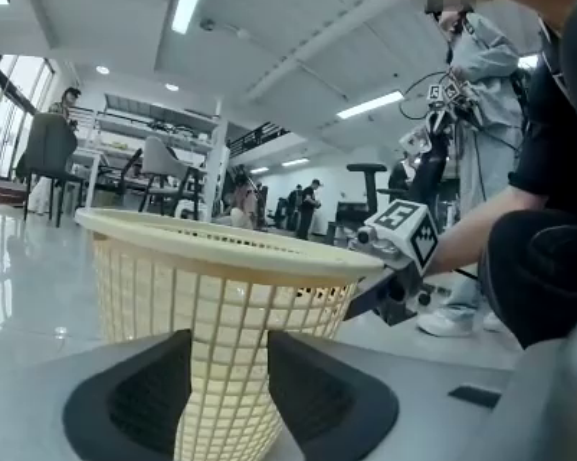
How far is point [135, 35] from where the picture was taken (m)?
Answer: Approximately 2.02 m.
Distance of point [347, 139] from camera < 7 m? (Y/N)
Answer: Y
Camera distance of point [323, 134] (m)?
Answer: 5.27 m, roughly.
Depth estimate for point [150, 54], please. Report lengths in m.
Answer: Approximately 2.44 m.
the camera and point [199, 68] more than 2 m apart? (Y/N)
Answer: Y
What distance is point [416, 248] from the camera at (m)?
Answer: It's 0.26 m away.
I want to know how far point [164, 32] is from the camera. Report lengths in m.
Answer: Estimated at 2.16 m.
